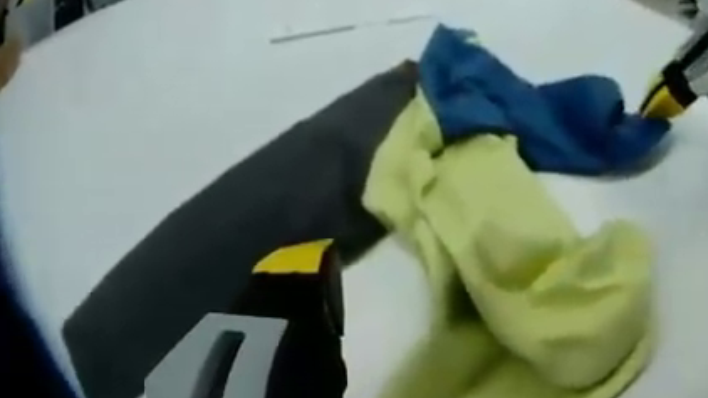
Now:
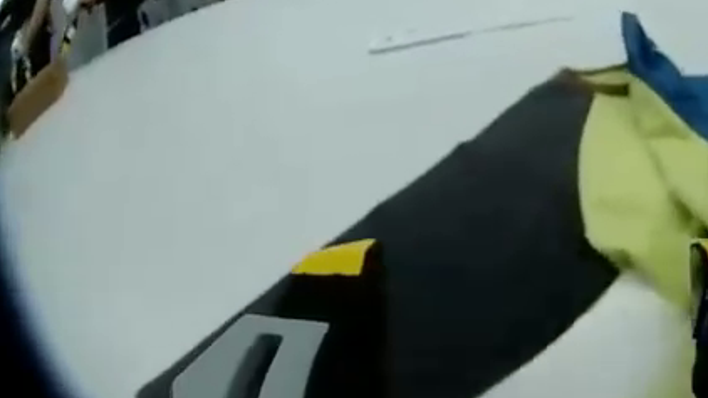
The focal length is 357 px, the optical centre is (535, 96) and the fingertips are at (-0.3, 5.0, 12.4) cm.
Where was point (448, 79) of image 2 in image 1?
[326, 66]
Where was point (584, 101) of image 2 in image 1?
[408, 89]
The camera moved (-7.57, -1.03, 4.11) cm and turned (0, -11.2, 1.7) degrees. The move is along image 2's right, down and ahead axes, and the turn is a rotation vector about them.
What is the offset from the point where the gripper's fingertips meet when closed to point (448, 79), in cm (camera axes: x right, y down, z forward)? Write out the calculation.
Same point in image 1: (326, 66)
Lens distortion: too large to triangulate
Depth: about 34.3 cm
Right of the camera: about -8.5 cm
Down from the camera: about -1.7 cm
From the fingertips = (right, down, depth) - fingertips = (-8.5, -1.7, 34.3) - (-0.3, 5.0, 12.4) = (-8.2, -6.7, 21.9) cm
Between the fingers? no
